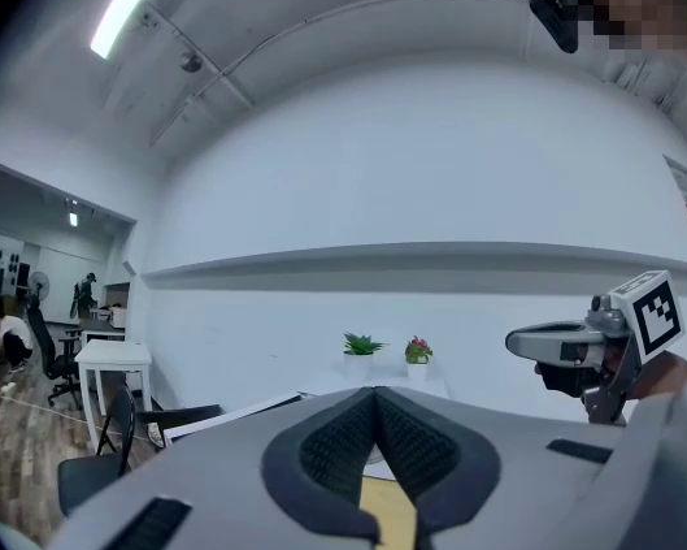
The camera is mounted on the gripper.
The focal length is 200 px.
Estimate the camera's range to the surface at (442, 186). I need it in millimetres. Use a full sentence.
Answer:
The distance between the lens and the surface at (442, 186) is 648 millimetres.
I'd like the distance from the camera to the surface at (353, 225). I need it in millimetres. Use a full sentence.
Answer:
The surface at (353, 225) is at a depth of 756 millimetres.
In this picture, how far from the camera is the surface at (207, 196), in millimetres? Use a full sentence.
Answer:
In this image, the depth of the surface at (207, 196) is roughly 1345 millimetres.
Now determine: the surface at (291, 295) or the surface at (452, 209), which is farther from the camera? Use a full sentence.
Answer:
Of the surface at (291, 295) and the surface at (452, 209), the one with the larger depth is the surface at (291, 295).
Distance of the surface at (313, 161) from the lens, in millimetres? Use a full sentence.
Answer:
Seen from the camera, the surface at (313, 161) lies at a depth of 943 millimetres.
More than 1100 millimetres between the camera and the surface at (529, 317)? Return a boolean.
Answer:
False
